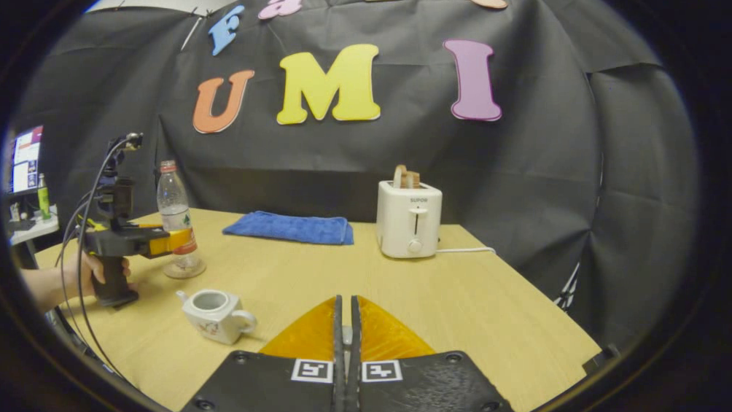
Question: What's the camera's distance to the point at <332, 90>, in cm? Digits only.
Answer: 70.8

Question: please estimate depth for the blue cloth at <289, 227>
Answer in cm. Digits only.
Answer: 65.5

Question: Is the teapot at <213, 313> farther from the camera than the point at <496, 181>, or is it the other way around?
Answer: point at <496, 181>

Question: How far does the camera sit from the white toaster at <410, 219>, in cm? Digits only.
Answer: 49.5

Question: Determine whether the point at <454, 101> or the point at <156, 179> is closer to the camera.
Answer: point at <454, 101>

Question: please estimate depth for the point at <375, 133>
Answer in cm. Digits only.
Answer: 70.5

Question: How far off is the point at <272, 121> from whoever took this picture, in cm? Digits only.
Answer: 78.8

